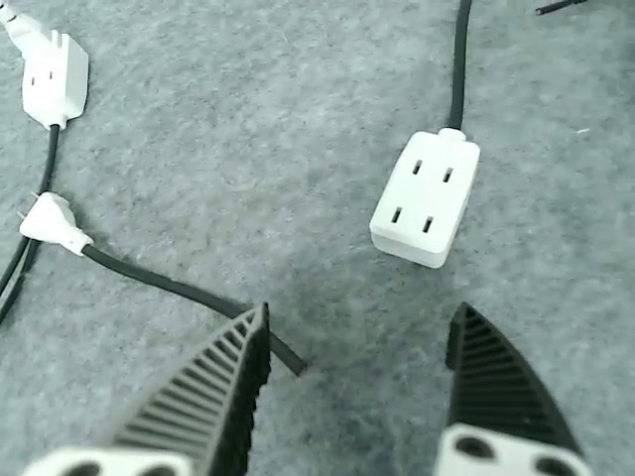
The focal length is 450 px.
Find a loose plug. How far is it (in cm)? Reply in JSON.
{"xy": [51, 220], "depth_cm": 19.2}
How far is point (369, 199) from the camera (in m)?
0.17
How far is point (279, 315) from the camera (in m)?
0.17
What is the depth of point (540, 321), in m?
0.14
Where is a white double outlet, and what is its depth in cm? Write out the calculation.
Pixel: (426, 198)
Edge pixels: (401, 257), (450, 129)
Size in the image = sqrt((450 - 401)^2 + (257 - 129)^2) = 137 px
Actual size ≈ 5.0 cm
Distance = focal length * actual size / size in the image = 450 * 5.0 / 137 = 16.4 cm
